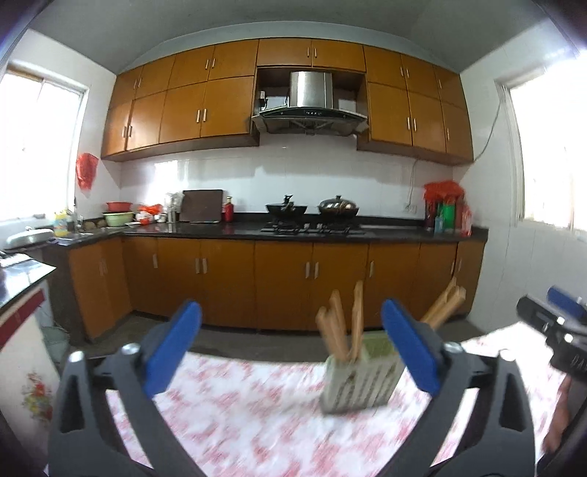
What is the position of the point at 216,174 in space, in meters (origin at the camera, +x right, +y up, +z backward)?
(-0.697, 0.601, -1.931)

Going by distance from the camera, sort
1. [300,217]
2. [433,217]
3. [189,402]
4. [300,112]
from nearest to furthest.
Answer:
[189,402] → [300,112] → [300,217] → [433,217]

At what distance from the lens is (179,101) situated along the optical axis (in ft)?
4.773

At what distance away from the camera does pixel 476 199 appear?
154.7cm

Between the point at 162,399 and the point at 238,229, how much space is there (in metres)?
1.359

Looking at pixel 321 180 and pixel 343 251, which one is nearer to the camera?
pixel 343 251

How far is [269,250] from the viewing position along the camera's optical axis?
144.9cm

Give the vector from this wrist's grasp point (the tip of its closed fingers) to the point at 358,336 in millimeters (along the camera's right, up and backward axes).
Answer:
(78, -80, -110)

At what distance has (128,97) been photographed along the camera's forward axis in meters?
1.422

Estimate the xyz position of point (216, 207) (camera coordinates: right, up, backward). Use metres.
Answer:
(-0.670, 0.287, -1.904)

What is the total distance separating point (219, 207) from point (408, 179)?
1.776m

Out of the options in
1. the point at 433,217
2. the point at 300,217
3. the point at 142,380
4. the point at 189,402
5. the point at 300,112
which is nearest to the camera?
the point at 142,380

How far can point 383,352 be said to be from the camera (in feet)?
1.095

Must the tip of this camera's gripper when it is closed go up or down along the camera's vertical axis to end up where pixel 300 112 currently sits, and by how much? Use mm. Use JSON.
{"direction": "up", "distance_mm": 931}

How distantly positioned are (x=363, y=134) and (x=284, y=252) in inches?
46.28

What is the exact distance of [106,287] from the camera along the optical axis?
1237 mm

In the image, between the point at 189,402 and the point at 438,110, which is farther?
the point at 438,110

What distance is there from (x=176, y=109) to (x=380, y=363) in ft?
6.724

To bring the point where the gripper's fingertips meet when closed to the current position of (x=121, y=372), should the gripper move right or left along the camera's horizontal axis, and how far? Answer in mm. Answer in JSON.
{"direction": "left", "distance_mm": 58}

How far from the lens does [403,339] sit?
89mm

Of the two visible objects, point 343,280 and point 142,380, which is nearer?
point 142,380

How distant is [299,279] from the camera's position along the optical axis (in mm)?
1479

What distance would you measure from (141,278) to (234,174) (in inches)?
47.63

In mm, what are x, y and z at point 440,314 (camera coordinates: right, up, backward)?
(210, -106, -256)

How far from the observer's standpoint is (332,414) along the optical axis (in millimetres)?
302

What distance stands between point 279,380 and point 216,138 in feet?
5.518

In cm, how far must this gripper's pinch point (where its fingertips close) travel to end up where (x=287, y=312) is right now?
147.1
